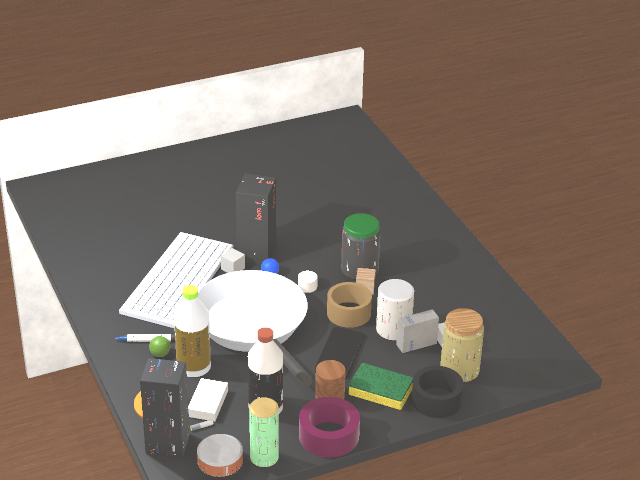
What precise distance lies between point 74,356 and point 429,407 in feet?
4.418

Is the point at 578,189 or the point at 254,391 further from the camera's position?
the point at 578,189

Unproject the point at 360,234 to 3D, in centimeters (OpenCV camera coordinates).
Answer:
(8.6, -1.2, 308.1)

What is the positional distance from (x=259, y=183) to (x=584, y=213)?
164.1 centimetres

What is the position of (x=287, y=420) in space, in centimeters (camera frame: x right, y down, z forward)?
(-6.3, 34.9, 279.7)

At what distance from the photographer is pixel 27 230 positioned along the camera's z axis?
3304 millimetres

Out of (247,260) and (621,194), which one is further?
(621,194)

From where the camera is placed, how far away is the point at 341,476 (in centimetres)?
353.9

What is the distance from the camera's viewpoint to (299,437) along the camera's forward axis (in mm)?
2751

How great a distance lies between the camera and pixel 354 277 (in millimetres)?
3147

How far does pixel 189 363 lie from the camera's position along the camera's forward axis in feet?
9.421

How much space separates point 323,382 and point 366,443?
5.77 inches

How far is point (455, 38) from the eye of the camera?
5353mm

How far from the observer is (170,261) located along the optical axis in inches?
124.84

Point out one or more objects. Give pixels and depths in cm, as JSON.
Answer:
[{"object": "pan", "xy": [255, 309], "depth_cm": 306.2}, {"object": "marker", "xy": [144, 337], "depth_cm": 296.8}]

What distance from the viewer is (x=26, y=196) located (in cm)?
339.2

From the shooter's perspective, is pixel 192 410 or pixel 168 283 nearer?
pixel 192 410

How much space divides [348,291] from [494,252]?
4.259 ft
